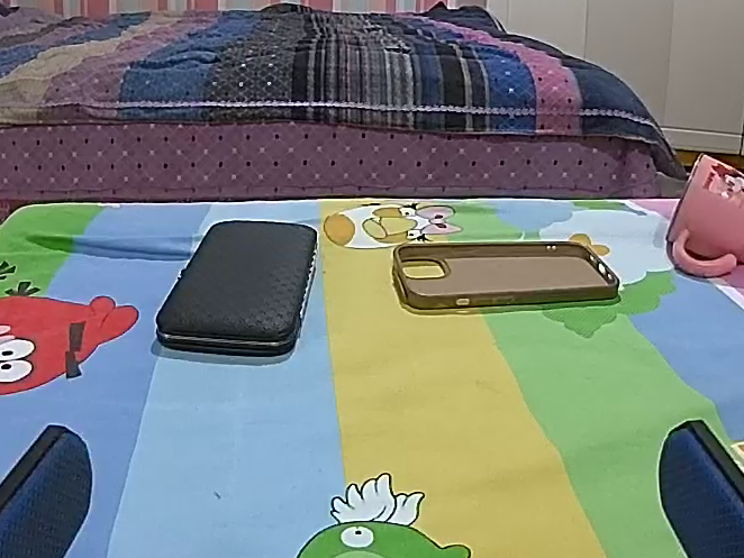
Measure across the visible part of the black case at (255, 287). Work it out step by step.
Actual size ≈ 8.3 cm
Edges: (176, 280), (307, 293)
Size in pixels = √((307 − 176)² + (293 − 280)²) = 132 px
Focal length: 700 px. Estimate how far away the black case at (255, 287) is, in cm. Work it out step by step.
Depth = focal length × actual size ÷ size in pixels = 700 × 8.3 ÷ 132 = 44.0 cm
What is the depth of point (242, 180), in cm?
121.3
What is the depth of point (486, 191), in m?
1.24
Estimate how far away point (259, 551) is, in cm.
24.2
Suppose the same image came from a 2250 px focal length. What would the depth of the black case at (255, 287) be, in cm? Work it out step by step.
Depth = focal length × actual size ÷ size in pixels = 2250 × 8.3 ÷ 132 = 141.5 cm
